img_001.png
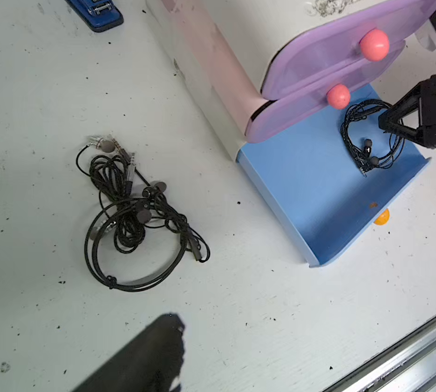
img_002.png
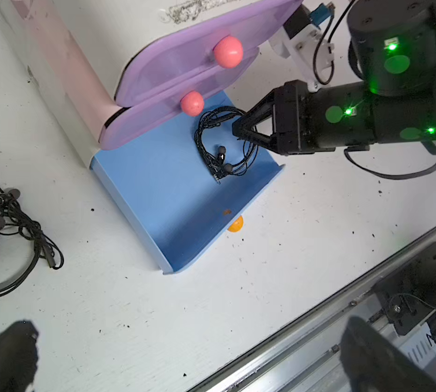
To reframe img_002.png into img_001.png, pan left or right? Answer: left
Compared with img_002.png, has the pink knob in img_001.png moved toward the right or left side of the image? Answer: right
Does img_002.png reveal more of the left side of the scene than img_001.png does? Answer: no
